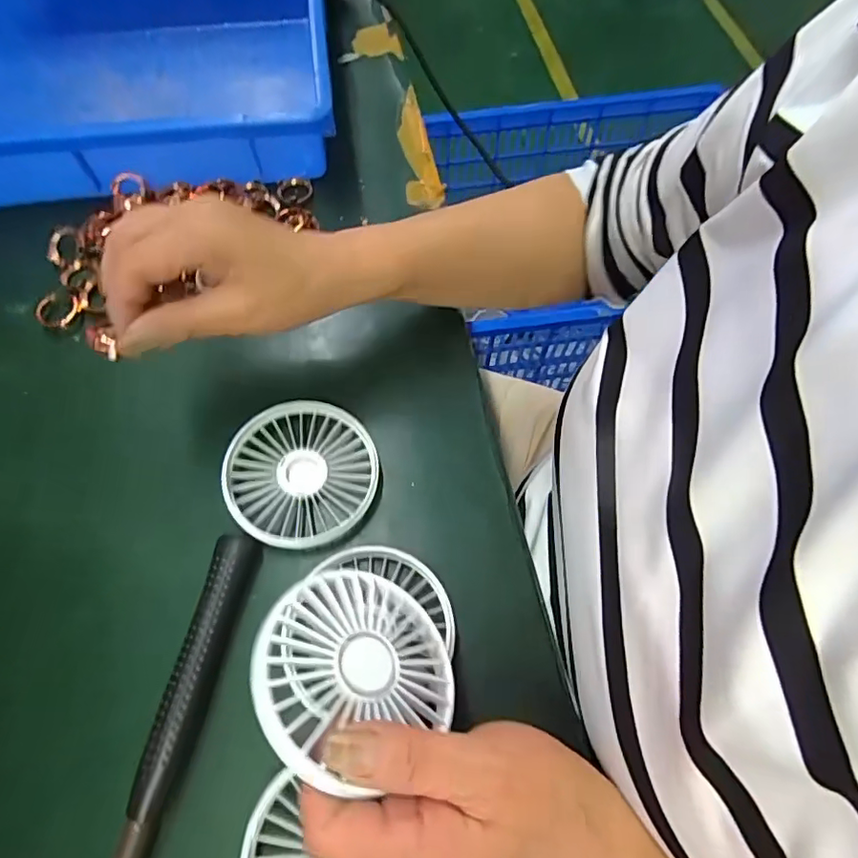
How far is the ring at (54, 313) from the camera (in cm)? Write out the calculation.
Endpoints: (34, 313), (79, 313)
Real span ~ 3.2 cm
Span in the image = 79 - 34 = 45 px
Focal length ~ 540 px
Depth = focal length * real span / span in the image = 540 * 3.2 / 45 = 38.4 cm
